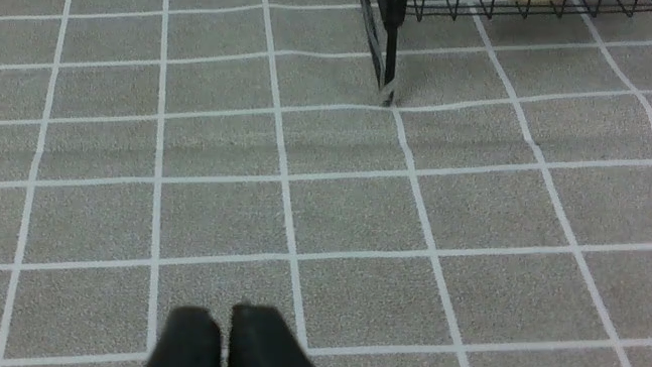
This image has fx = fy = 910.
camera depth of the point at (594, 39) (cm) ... 42
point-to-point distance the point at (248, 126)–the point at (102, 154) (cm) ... 6
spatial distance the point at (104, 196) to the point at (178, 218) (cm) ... 3
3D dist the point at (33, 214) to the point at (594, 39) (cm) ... 25
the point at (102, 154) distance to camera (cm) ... 35
